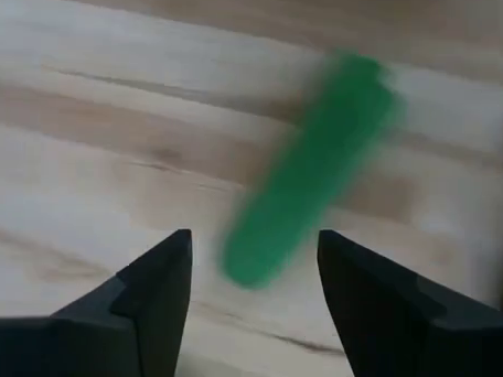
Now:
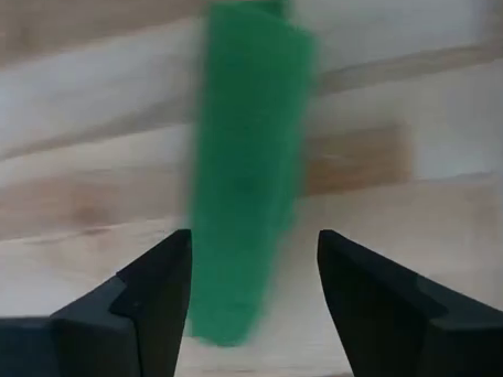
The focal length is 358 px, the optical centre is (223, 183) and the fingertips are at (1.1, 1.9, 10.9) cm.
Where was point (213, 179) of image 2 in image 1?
[291, 170]
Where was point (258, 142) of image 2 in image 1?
[332, 158]
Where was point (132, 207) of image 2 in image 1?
[204, 162]
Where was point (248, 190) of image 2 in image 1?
[310, 188]
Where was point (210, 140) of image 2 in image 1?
[301, 143]
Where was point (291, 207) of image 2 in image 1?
[323, 211]
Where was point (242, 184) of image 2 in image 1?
[307, 181]
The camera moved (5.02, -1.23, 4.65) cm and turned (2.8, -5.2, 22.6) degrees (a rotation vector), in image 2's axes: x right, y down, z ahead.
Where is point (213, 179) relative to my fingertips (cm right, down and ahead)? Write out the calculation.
Match in image 1: (291, 170)
Lens distortion: small
Without the rotation = (291, 170) rotated by (-2.8, 5.2, -22.6) degrees = (317, 155)
Disparity in x = 317 − 213 = 104 px
Pixels from centre = 317 − 223 = 94 px
Depth = (focal length × move right − pixels from centre × move ahead) / disparity = (358 × 5.02 − 94 × 4.65) / 104 = (1797.16 − 437.1) / 104 = 1360.06 / 104 = 13.1 cm
Right of the camera = (x − centre x) × depth / focal length = (213 − 223) × 13.1 / 358 = -0.4 cm
Down from the camera = (y − centre y) × depth / focal length = (179 − 183) × 13.1 / 358 = -0.1 cm
Offset = (right, down, depth) − fingertips = (-0.4, -0.1, 13.1) − (1.1, 1.9, 10.9) = (-1.5, -2.0, 2.2) cm
Between the fingers? no
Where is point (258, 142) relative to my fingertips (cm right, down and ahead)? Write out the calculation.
Match in image 1: (332, 158)
Lens distortion: small
Without the rotation = (332, 158) rotated by (-2.8, 5.2, -22.6) degrees = (352, 127)
Disparity in x = 352 − 258 = 94 px
Pixels from centre = 352 − 223 = 129 px
Depth = (focal length × move right − pixels from centre × move ahead) / disparity = (358 × 5.02 − 129 × 4.65) / 94 = (1797.16 − 599.85) / 94 = 1197.31 / 94 = 12.7 cm
Right of the camera = (x − centre x) × depth / focal length = (258 − 223) × 12.7 / 358 = 1.2 cm
Down from the camera = (y − centre y) × depth / focal length = (142 − 183) × 12.7 / 358 = -1.5 cm
Offset = (right, down, depth) − fingertips = (1.2, -1.5, 12.7) − (1.1, 1.9, 10.9) = (0.1, -3.4, 1.8) cm
Between the fingers? no
